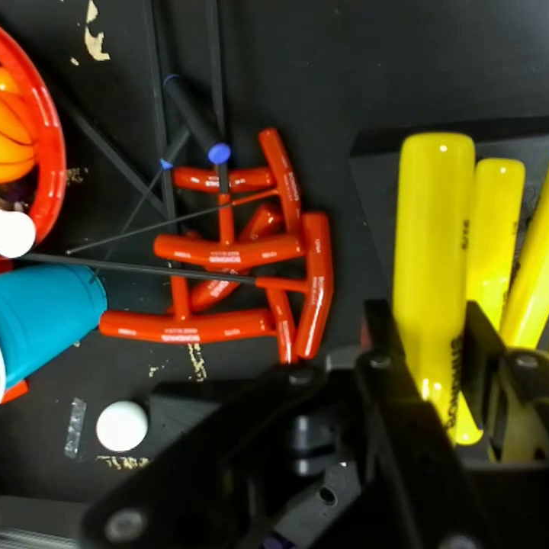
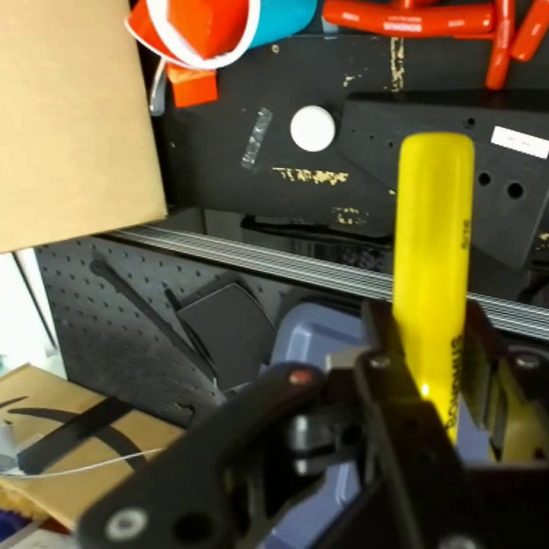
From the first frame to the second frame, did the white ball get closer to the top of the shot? Yes.
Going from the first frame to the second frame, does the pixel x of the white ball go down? No.
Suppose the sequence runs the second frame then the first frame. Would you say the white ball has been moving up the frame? No.
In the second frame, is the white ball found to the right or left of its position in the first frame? Right.
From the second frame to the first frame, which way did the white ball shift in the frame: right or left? Left.
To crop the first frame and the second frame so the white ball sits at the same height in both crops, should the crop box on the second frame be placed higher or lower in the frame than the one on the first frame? Higher.
